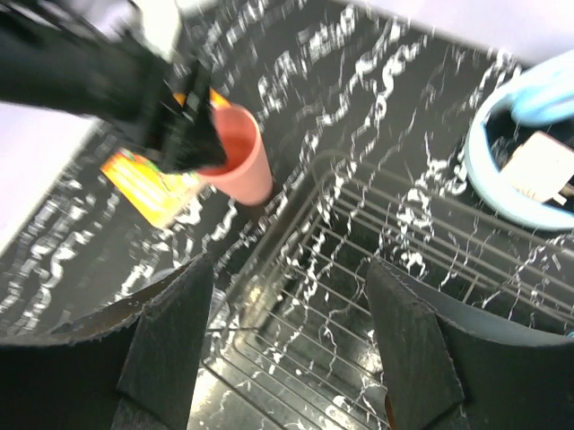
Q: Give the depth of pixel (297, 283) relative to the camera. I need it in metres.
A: about 0.447 m
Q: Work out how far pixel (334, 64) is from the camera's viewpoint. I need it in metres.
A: about 0.525 m
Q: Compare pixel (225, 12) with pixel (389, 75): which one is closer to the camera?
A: pixel (389, 75)
